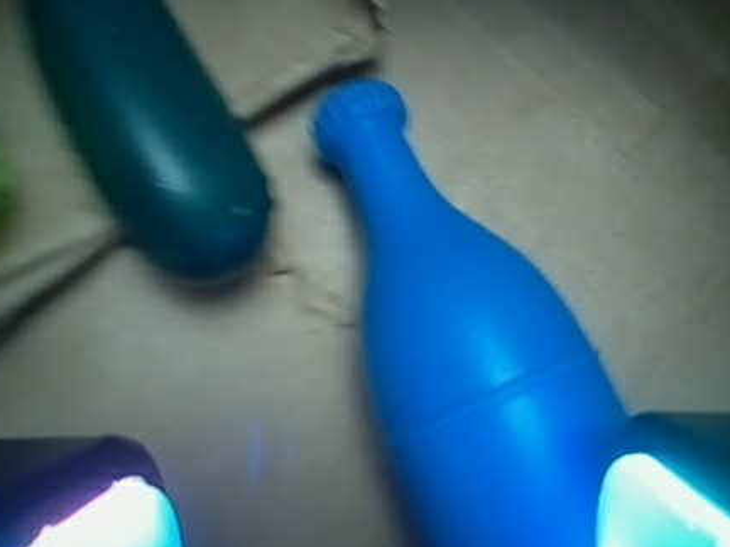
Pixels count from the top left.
[request] Check whether the camera can see a blue bottle.
[reply] yes
